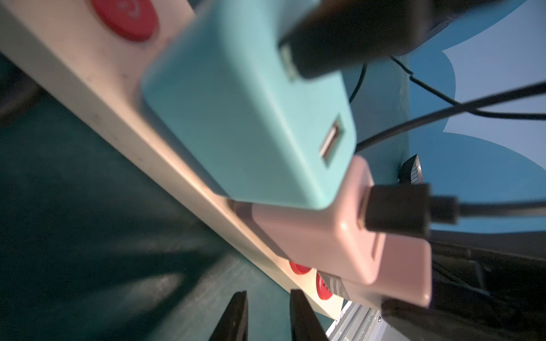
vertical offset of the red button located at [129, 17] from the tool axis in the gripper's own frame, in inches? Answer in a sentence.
The up/down offset of the red button located at [129, 17] from the tool axis, in the gripper's own frame, is 4.1 in up.
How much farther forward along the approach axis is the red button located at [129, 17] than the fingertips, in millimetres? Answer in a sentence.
Measured along the approach axis, the fingertips are short of the red button located at [129, 17] by 8 mm.
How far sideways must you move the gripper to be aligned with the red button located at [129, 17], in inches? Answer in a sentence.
Taken left-right from the claw, the red button located at [129, 17] is located 1.6 in left.
